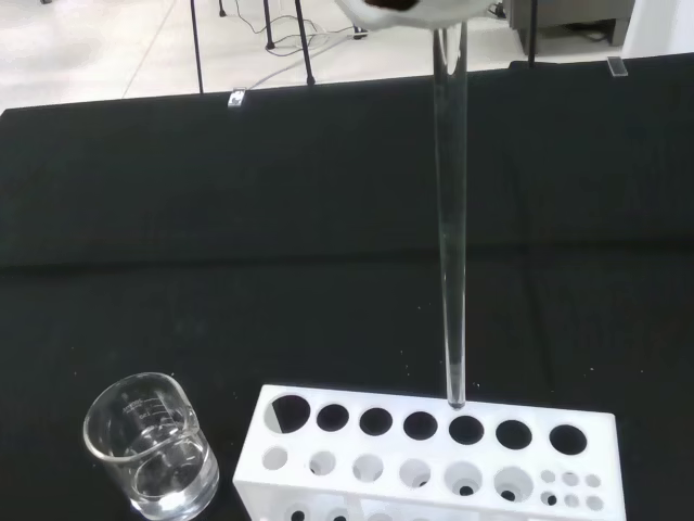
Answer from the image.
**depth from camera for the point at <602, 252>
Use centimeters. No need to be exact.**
Roughly 64 cm from the viewpoint.

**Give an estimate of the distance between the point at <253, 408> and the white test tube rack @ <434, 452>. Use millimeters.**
~194 mm

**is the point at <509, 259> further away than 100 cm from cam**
Nope.

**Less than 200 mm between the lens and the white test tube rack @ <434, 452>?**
Nope.

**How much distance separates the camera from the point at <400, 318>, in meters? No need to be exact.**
0.61 m or so.

